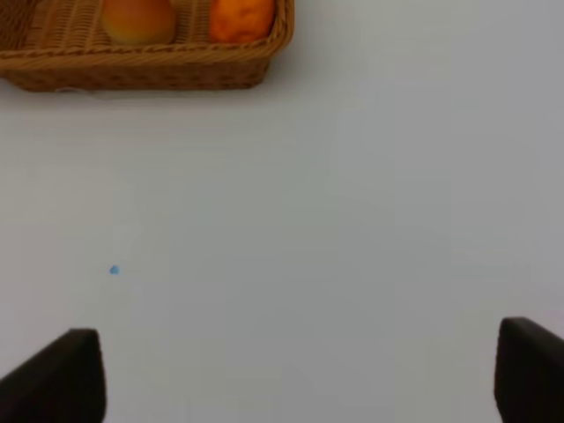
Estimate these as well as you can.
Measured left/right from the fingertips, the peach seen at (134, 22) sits 0.131 m left.
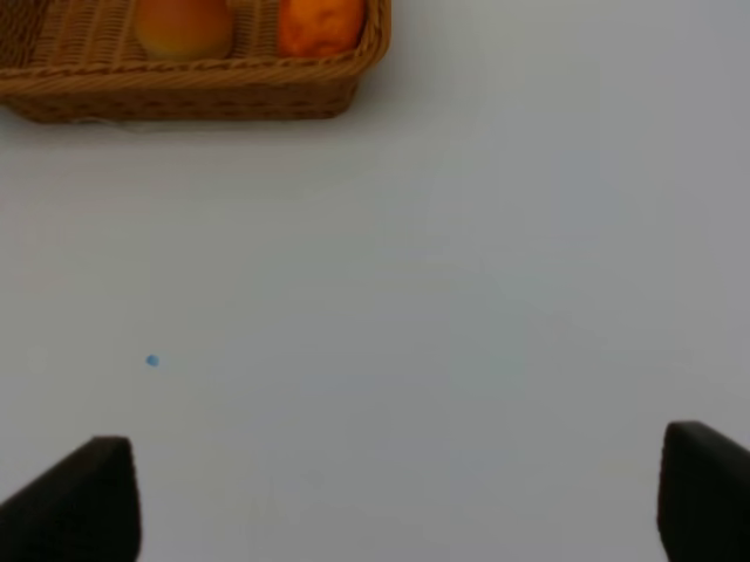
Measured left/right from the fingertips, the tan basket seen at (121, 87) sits 0.155 m left.
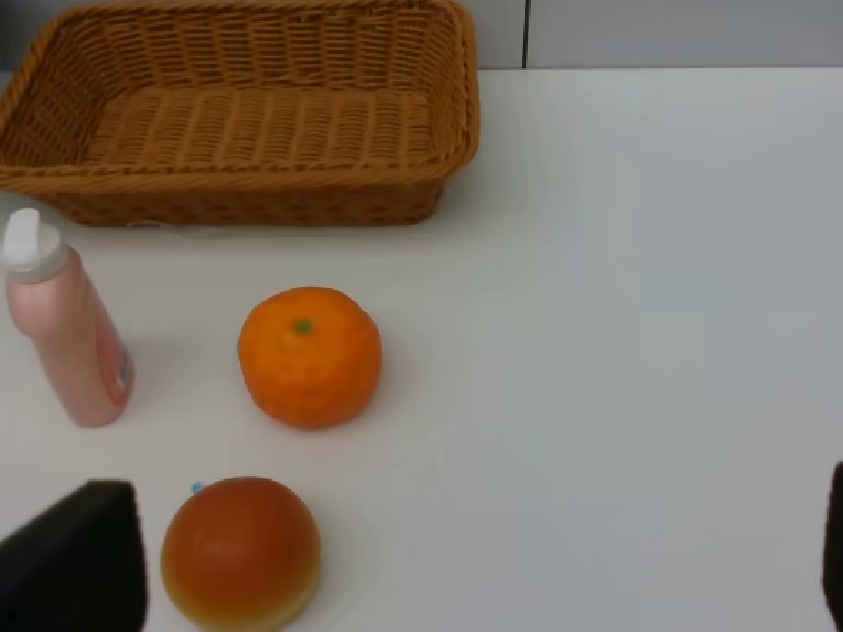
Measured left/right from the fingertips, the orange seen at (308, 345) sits 0.074 m left.
